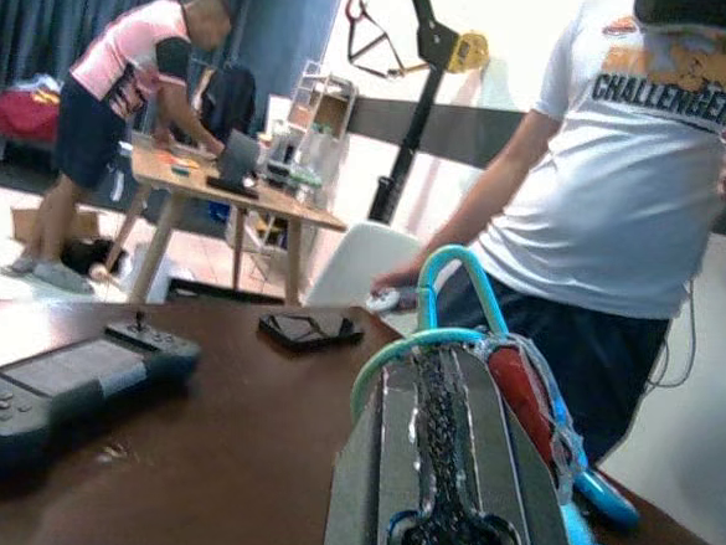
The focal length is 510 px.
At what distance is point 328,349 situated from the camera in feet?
2.254

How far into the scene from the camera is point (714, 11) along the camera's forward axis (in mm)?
646

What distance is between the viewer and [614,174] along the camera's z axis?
2.340ft

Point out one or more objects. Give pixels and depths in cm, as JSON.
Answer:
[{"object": "red tag", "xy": [519, 385], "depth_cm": 10.3}]

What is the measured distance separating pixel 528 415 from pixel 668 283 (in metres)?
0.752

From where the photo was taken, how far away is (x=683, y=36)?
0.680 m

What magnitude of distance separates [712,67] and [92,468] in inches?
32.45

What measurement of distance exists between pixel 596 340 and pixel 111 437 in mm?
652

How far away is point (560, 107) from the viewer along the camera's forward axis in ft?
2.803

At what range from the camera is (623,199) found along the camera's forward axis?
70.9 centimetres

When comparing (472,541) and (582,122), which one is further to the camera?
(582,122)

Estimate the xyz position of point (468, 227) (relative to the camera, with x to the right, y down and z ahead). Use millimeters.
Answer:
(189, -80, 906)

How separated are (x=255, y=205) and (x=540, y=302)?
1.009 meters

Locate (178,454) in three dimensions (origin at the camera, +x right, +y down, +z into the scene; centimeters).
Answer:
(-14.7, 14.5, 39.7)

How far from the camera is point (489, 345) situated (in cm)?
10.8

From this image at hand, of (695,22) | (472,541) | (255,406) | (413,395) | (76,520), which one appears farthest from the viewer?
(695,22)

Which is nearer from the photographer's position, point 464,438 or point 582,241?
point 464,438

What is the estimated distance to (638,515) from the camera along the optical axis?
1.785ft
